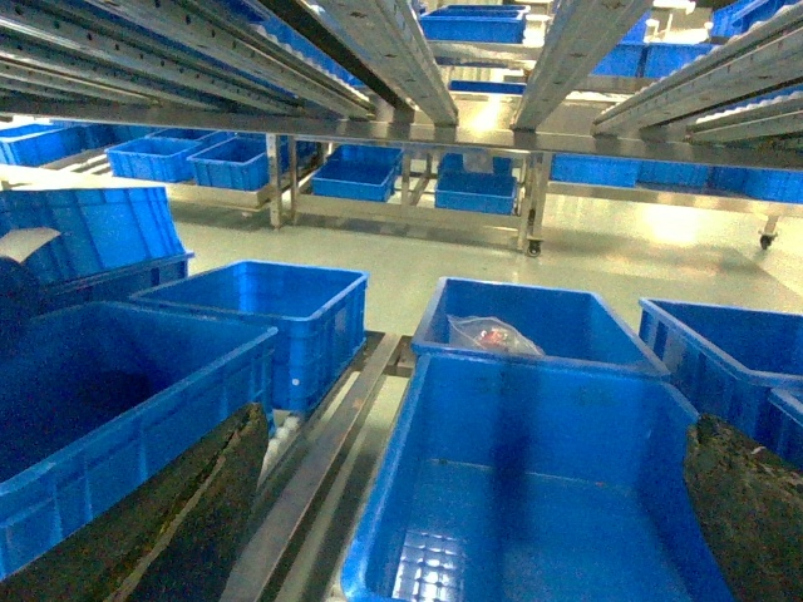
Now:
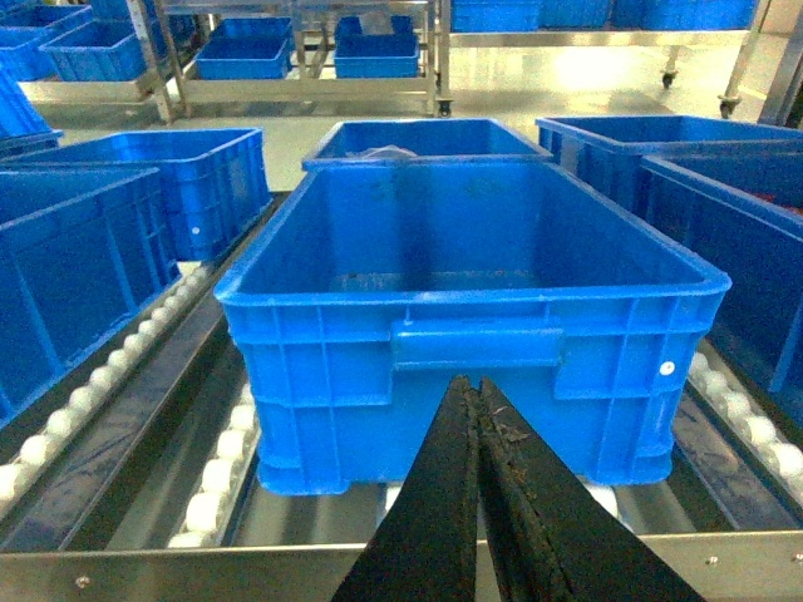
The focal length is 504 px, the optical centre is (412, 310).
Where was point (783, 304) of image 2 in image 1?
out of view
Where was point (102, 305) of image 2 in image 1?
hidden
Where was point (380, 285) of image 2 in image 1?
[470, 477]
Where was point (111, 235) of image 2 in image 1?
[224, 398]
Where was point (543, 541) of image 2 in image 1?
on the gripper
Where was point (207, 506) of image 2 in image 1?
out of view
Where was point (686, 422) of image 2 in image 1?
out of view
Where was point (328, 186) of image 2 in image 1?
[435, 373]
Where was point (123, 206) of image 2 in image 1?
[241, 371]
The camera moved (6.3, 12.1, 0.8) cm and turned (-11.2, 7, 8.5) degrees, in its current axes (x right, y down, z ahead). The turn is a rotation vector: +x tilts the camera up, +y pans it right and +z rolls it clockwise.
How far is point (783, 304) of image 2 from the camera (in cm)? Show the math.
Match in image 1: out of view, so can't triangulate
Estimated depth ~ 46.6 cm
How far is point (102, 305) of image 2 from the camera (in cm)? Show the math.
Match in image 1: hidden, so can't triangulate
Estimated depth ~ 60.3 cm
